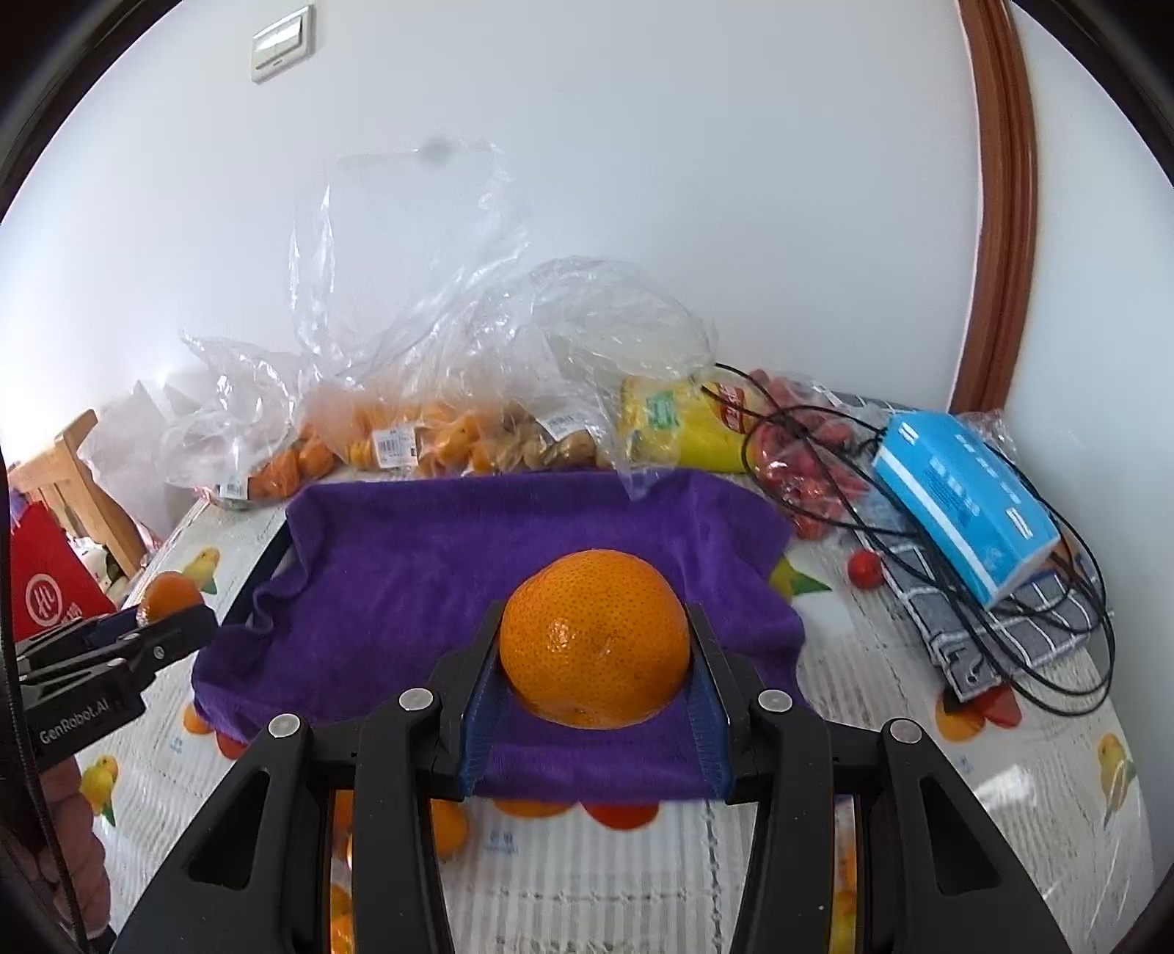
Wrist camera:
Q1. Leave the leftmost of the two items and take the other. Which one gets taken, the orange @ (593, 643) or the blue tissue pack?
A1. the blue tissue pack

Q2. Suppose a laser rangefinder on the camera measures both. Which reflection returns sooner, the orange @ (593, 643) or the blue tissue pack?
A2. the orange

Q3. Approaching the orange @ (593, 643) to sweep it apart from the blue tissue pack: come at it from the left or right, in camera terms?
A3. right

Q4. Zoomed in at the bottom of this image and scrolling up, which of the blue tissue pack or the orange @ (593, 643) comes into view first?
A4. the orange

